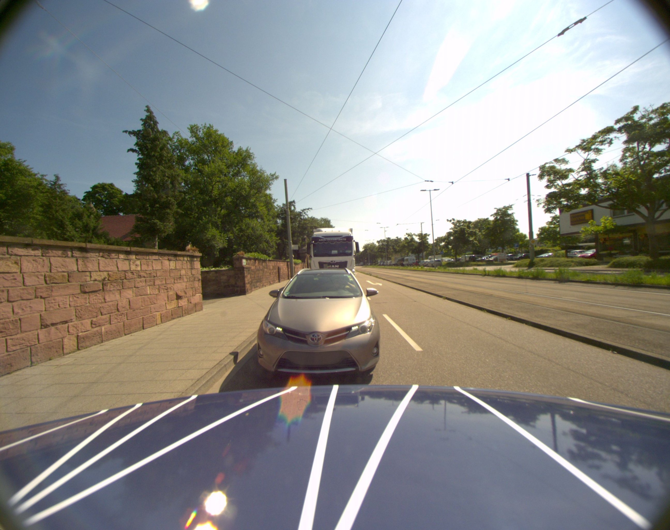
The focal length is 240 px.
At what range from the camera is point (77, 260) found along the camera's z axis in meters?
4.31

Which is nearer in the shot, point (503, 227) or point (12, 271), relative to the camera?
point (12, 271)

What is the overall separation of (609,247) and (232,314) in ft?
111

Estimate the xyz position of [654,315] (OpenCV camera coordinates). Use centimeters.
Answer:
(775, 117, 573)

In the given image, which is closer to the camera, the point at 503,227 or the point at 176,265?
the point at 176,265

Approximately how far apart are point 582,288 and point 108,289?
52.9 feet

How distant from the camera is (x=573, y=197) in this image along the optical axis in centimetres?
1730

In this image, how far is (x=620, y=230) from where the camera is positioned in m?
22.1

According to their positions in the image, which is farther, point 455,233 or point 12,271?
point 455,233

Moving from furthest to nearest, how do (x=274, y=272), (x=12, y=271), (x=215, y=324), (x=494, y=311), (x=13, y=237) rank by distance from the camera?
(x=13, y=237) → (x=274, y=272) → (x=494, y=311) → (x=215, y=324) → (x=12, y=271)

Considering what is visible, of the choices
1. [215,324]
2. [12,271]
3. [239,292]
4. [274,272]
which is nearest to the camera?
[12,271]

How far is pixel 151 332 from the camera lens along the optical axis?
5.85 m

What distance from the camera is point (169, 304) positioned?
6547 mm

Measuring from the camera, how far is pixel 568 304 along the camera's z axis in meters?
7.55

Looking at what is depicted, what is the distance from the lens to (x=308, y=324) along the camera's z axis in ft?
10.6

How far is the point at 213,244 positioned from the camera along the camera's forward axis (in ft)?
75.2

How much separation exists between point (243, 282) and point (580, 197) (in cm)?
2746

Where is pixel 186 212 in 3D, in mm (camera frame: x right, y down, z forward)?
(-16981, -6233, 26691)

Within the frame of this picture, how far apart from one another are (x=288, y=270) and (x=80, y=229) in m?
17.3

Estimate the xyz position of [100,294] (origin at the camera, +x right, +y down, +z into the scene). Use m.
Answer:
(-4.67, 0.53, 4.67)

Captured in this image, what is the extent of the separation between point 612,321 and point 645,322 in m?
0.52

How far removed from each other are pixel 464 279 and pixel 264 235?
2222 centimetres

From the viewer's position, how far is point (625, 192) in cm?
1598
